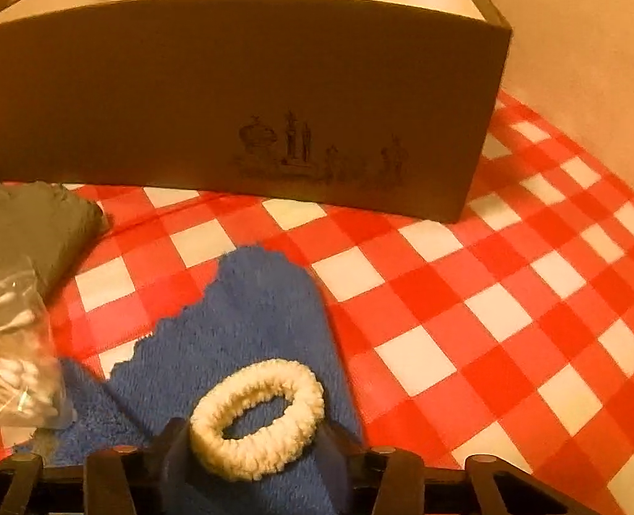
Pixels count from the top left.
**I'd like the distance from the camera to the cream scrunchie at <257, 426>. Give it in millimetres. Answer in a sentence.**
The estimated depth of the cream scrunchie at <257, 426> from the camera is 158 millimetres.

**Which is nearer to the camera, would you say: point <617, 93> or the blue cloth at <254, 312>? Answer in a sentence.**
When point <617, 93> and the blue cloth at <254, 312> are compared by distance to the camera, the closer is the blue cloth at <254, 312>.

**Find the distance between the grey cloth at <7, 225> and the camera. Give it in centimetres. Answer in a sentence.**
In camera coordinates, the grey cloth at <7, 225> has a depth of 22.5 centimetres.

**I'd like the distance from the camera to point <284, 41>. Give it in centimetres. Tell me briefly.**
Along the camera's viewing axis, point <284, 41> is 19.0 centimetres out.

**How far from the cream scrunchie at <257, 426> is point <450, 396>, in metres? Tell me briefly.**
Point <450, 396> and the cream scrunchie at <257, 426> are 0.082 metres apart.

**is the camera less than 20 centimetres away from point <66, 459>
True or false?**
true

